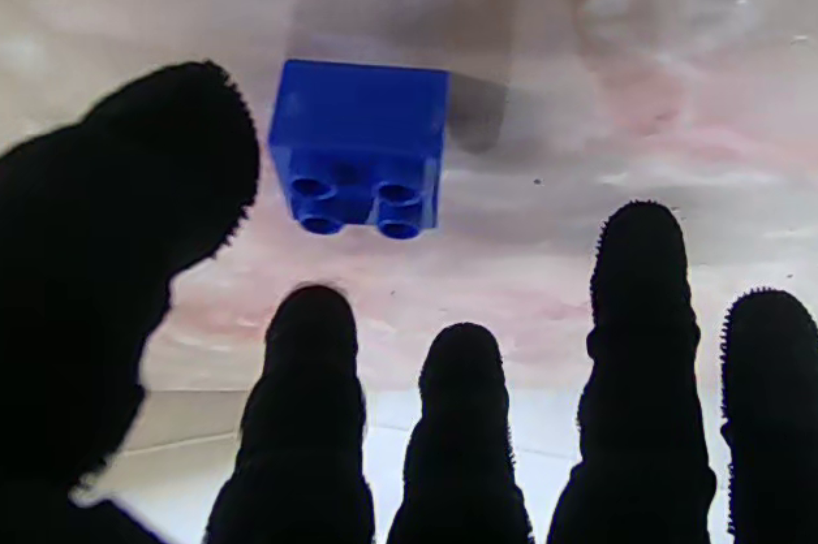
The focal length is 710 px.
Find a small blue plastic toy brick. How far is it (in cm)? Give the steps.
Pixel: (360, 111)
Endpoints: (350, 223), (362, 65)
Apparent span = sqrt((362 - 350)^2 + (223 - 65)^2) = 158 px
True span: about 3.1 cm
Depth = focal length * true span / apparent span = 710 * 3.1 / 158 = 13.9 cm
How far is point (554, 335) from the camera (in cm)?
28.4
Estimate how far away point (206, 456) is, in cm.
37.1
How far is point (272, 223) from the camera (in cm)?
20.5
